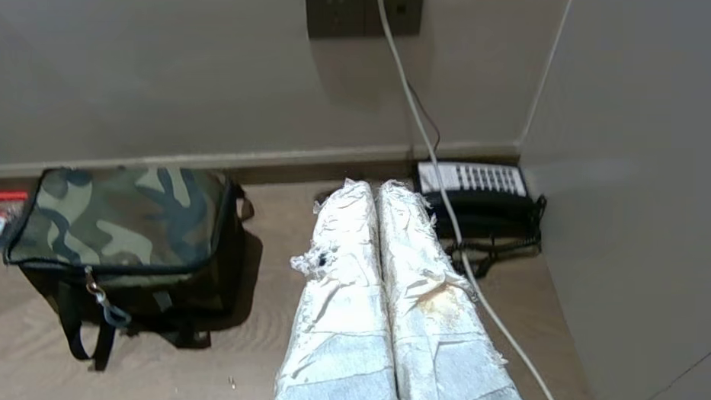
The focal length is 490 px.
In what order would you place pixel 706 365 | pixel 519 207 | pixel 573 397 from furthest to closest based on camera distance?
pixel 519 207 → pixel 573 397 → pixel 706 365

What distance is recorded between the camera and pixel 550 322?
81.6cm

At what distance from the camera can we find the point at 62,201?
29.42 inches

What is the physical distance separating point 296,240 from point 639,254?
1.808 feet

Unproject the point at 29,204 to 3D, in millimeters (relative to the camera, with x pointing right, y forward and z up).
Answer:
(-510, 743, -7)

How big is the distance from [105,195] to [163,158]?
21.4 centimetres

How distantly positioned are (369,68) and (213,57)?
25.7cm

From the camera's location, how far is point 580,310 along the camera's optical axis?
0.772m

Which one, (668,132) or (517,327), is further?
(517,327)

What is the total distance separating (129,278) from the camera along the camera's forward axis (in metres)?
0.683

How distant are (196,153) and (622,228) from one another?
0.733m

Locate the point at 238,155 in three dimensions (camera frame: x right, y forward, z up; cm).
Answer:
(-23.0, 96.1, 8.7)

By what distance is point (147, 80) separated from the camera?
0.823m

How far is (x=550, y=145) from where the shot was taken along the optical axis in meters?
0.864

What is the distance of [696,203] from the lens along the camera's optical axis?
519 mm

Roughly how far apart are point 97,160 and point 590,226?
0.885 metres

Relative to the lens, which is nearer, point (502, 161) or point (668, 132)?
point (668, 132)

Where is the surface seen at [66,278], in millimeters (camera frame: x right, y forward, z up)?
(-417, 684, -113)

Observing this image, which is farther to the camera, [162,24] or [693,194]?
[162,24]

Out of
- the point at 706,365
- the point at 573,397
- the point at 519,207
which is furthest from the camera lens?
the point at 519,207

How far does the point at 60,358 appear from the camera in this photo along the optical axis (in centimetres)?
76.0

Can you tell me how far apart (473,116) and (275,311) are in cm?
50.5

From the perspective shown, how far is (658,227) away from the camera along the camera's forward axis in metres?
0.581
